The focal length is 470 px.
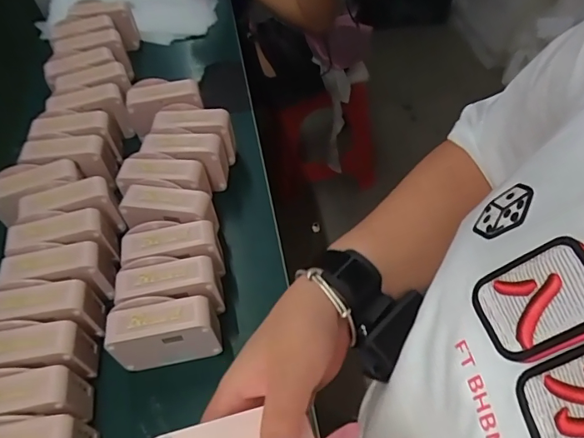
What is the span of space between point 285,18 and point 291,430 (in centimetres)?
109.2

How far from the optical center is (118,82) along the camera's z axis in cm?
84.5

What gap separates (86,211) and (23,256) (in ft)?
0.315

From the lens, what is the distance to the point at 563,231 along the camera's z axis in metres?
0.192

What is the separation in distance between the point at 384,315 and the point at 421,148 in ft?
5.818

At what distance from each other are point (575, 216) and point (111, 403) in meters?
0.600

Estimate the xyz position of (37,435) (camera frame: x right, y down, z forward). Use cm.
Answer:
(-26.5, 22.6, 50.4)

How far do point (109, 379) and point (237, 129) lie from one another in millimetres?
477

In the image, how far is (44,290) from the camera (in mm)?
609

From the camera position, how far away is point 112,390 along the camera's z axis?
0.622 m

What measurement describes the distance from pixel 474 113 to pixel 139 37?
86.5 centimetres

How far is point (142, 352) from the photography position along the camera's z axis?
1.920 ft

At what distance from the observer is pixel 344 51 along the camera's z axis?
1.184 m

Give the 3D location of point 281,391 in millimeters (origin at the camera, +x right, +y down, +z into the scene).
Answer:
(-6, 96, 263)

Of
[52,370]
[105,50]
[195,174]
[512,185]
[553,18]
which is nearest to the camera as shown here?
[512,185]

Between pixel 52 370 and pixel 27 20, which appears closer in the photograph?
pixel 52 370

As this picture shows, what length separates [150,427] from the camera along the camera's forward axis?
0.591 meters

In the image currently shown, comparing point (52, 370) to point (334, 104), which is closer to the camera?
point (52, 370)

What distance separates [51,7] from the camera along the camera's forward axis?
1.114m

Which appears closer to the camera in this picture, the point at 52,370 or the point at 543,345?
the point at 543,345

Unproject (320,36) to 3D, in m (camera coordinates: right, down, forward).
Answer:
(0.067, -0.426, 1.084)

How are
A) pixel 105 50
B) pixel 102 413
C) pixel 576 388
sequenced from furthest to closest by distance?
pixel 105 50 > pixel 102 413 > pixel 576 388

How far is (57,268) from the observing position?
0.626 m
